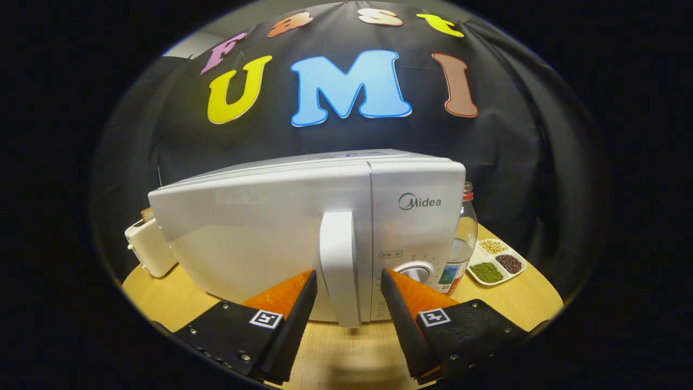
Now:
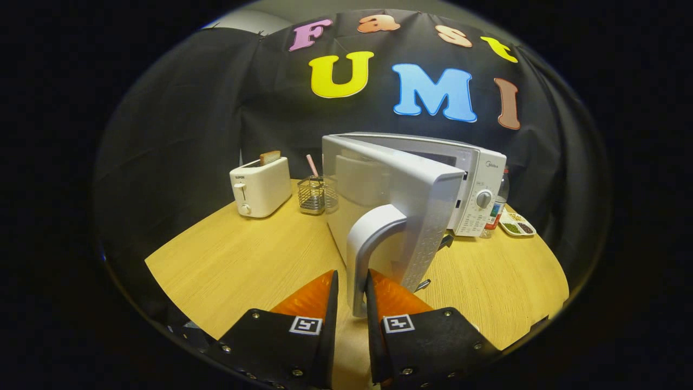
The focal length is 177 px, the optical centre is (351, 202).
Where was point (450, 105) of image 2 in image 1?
[368, 99]
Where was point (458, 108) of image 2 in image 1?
[381, 99]
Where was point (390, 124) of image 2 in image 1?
[290, 141]
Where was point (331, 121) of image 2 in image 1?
[230, 150]
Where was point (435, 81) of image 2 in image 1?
[346, 70]
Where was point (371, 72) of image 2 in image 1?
[266, 79]
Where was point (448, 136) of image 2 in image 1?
[370, 142]
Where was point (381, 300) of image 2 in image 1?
on the gripper
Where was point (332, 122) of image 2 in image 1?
[231, 151]
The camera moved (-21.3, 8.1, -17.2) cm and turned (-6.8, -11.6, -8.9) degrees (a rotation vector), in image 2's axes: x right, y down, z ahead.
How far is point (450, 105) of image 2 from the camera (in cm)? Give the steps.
In image 1: (368, 99)
Lens distortion: too large to triangulate
Depth by eye ~ 52.3 cm
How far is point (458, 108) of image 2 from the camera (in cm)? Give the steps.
In image 1: (381, 99)
Lens distortion: too large to triangulate
Depth by eye ~ 51.2 cm
